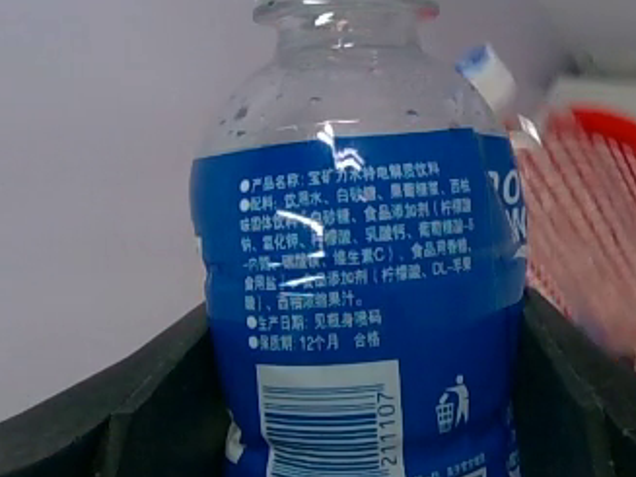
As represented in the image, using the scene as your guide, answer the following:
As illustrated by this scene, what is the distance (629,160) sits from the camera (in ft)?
1.26

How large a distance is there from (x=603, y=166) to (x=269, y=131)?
333 millimetres

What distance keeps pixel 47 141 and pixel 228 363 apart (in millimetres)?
508

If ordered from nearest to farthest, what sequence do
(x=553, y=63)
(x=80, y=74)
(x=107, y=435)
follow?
(x=107, y=435)
(x=80, y=74)
(x=553, y=63)

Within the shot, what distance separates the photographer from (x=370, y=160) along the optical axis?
116 mm

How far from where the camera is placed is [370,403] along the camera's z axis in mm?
116

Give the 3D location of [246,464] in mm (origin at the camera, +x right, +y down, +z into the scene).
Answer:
(-11, 36, 126)

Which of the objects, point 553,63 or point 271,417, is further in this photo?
point 553,63

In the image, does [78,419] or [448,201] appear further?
[448,201]

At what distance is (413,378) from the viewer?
0.12 meters

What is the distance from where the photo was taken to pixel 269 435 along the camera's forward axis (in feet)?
0.40

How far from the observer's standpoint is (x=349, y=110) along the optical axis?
121mm

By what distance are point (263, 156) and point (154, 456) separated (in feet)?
0.15

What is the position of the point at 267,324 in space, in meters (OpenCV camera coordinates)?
(-0.007, 0.013, 0.119)

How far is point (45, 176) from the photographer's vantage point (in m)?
0.59

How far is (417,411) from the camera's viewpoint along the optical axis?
0.380ft

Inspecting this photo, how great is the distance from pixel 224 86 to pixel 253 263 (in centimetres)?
55.1

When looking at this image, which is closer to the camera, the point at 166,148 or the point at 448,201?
the point at 448,201

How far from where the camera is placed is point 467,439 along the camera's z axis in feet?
0.39

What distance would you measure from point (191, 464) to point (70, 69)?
528 millimetres

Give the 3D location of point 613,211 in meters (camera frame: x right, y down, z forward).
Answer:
(0.170, -0.016, 0.428)

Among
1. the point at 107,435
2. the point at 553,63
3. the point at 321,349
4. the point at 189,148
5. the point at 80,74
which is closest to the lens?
the point at 107,435

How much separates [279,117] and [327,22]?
0.02 m
